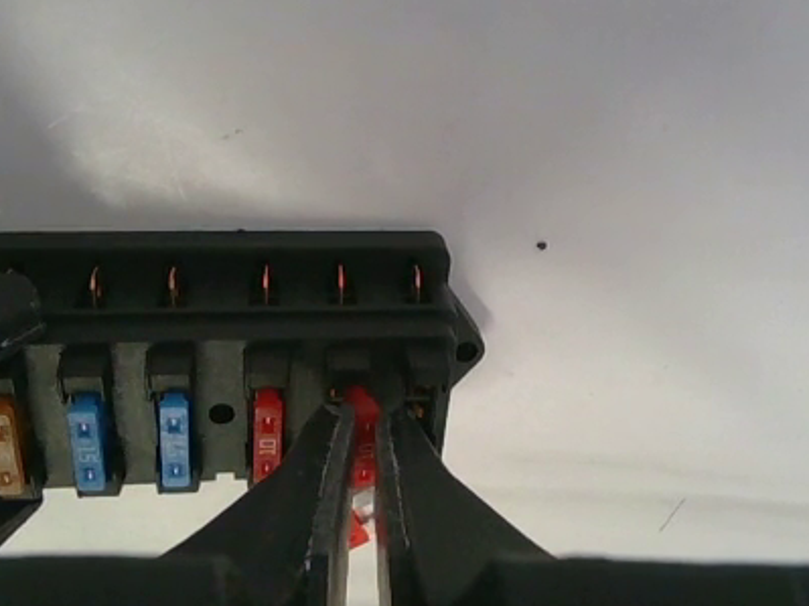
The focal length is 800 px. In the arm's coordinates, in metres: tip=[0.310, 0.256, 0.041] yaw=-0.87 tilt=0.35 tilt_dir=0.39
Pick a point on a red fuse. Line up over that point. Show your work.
Red fuse: at (270, 410)
Where the gripper would land: (334, 328)
Error right in the image: about -0.014 m
Error up in the image: about -0.001 m
Image right, in the arm's axes = (cos(yaw), sin(yaw)) = (cos(-0.87), sin(-0.87)) = (0.645, -0.764)
Image up, in the arm's axes = (-sin(yaw), cos(yaw)) = (0.764, 0.645)
Move = error right * image right + error up * image up = -0.014 * (0.645, -0.764) + (-0.001) * (0.764, 0.645) = (-0.010, 0.010) m
Target = tip + move = (0.310, 0.256) + (-0.010, 0.010) = (0.300, 0.266) m
Length of the move = sqrt((-0.010)^2 + 0.010^2) = 0.014 m
Lined up before the move (within 0.02 m)? 0.014 < 0.02, so yes
